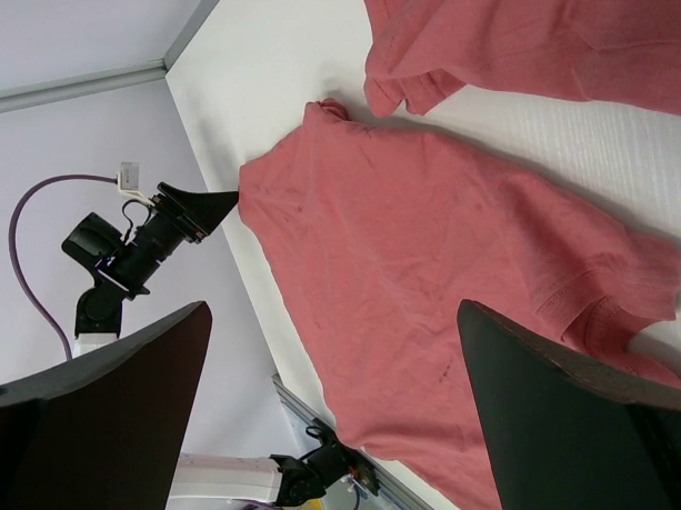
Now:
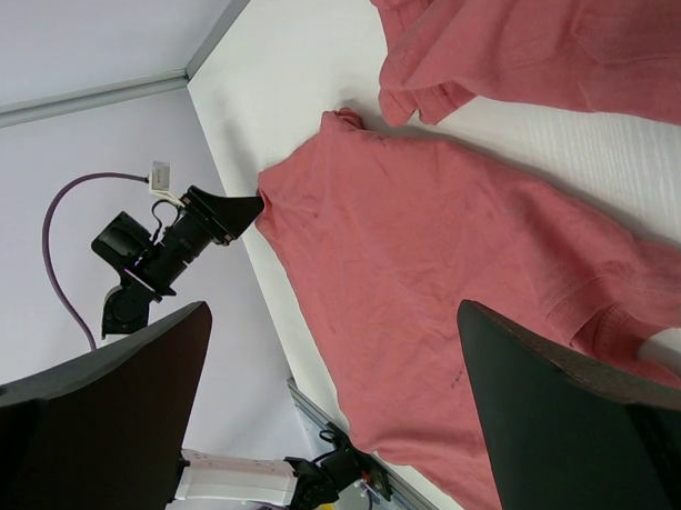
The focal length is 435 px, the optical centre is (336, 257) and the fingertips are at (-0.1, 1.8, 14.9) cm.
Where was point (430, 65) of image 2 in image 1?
[418, 52]
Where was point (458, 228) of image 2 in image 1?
[446, 221]
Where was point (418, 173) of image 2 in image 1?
[405, 165]
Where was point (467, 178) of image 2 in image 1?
[455, 170]
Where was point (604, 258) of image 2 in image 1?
[596, 250]
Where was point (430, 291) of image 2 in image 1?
[417, 286]
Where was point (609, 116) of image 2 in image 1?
[602, 105]
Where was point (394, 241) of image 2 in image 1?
[381, 235]
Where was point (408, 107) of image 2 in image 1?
[394, 96]
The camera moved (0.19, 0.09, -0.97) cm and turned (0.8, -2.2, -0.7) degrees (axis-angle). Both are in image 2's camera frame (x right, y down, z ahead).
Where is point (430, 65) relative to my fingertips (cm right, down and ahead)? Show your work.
Match in image 1: (418, 52)
Lens distortion: small
With the camera's turn undone = (418, 52) rotated by (-0.8, 2.2, 0.7) degrees = (437, 59)
Shift in x = 437 - 430 = 7 px, too small to triangulate
Depth by eye ≈ 23.8 cm
Right of the camera = (x - centre x) × depth / focal length = (430 - 336) × 23.8 / 435 = 5.1 cm
Down from the camera = (y - centre y) × depth / focal length = (65 - 257) × 23.8 / 435 = -10.5 cm
From the fingertips = (right, down, depth) - fingertips = (5.1, -10.5, 23.8) - (-0.1, 1.8, 14.9) = (5.2, -12.3, 8.9) cm
If I closed now, would that point be between the fingertips? no
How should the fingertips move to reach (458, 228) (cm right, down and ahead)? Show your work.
Match in image 1: (446, 221)
Lens distortion: small
With the camera's turn undone = (446, 221) rotated by (-0.8, 2.2, 0.7) degrees = (464, 228)
Shift in x = 464 - 458 = 6 px, too small to triangulate
Depth by eye ≈ 33.2 cm
Right of the camera = (x - centre x) × depth / focal length = (458 - 336) × 33.2 / 435 = 9.3 cm
Down from the camera = (y - centre y) × depth / focal length = (228 - 257) × 33.2 / 435 = -2.2 cm
From the fingertips = (right, down, depth) - fingertips = (9.3, -2.2, 33.2) - (-0.1, 1.8, 14.9) = (9.4, -4.0, 18.3) cm
If I closed now, would that point be between the fingertips? no
